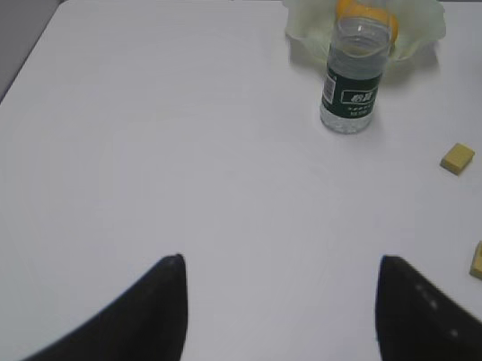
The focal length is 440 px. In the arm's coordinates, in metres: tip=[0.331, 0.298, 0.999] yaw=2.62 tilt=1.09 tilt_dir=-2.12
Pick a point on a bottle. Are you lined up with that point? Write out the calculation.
Bottle: pixel (354, 77)
Spot straight below the gripper: below the picture
Error right in the picture ~ 0.087 m
Error up in the picture ~ 0.305 m
Picture right, in the arm's axes = (cos(yaw), sin(yaw)) = (cos(2.62), sin(2.62)) = (-0.867, 0.498)
Picture up, in the arm's axes = (-sin(yaw), cos(yaw)) = (-0.498, -0.867)
Move = error right * picture right + error up * picture up = 0.087 * (-0.867, 0.498) + 0.305 * (-0.498, -0.867) = (-0.227, -0.221) m
Goal = tip + move = (0.331, 0.298) + (-0.227, -0.221) = (0.104, 0.077) m
Length of the move = sqrt((-0.227)**2 + (-0.221)**2) = 0.317 m
Lined up (within 0.02 m)? 0.317 >= 0.02, so no
